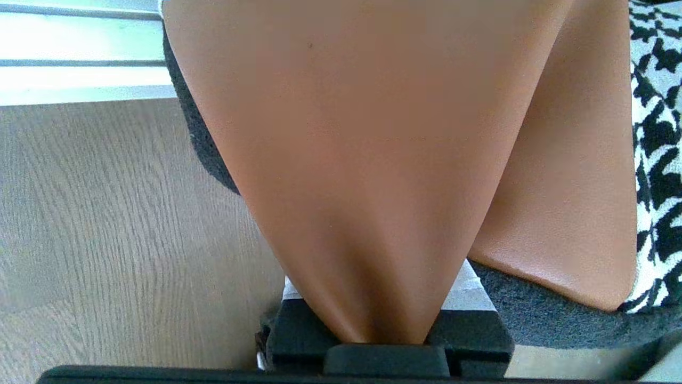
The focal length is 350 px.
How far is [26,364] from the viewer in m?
0.398

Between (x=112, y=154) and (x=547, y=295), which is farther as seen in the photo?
(x=112, y=154)

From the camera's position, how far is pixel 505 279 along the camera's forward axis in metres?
0.119

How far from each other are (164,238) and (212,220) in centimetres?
6.4

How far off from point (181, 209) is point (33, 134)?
0.166m

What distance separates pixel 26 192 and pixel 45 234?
0.050 meters

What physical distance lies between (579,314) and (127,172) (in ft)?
1.464

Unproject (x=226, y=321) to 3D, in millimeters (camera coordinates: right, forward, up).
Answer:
(-175, 527, -191)

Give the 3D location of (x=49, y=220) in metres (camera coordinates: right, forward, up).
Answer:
(-0.319, 0.378, -0.028)

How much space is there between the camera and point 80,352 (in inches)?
16.76

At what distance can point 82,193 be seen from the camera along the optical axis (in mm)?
388

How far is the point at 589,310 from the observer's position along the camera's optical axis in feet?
0.390

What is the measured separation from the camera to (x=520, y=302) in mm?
120

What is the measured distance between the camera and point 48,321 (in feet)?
1.317

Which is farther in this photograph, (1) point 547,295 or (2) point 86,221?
(2) point 86,221

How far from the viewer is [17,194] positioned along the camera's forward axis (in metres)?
0.358

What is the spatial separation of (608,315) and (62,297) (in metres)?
0.511

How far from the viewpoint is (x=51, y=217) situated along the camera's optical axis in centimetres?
37.9

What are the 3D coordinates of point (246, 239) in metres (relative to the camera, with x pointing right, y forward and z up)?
(-0.139, 0.508, -0.065)

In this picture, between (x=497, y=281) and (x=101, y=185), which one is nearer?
(x=497, y=281)

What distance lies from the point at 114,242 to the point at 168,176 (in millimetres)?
101
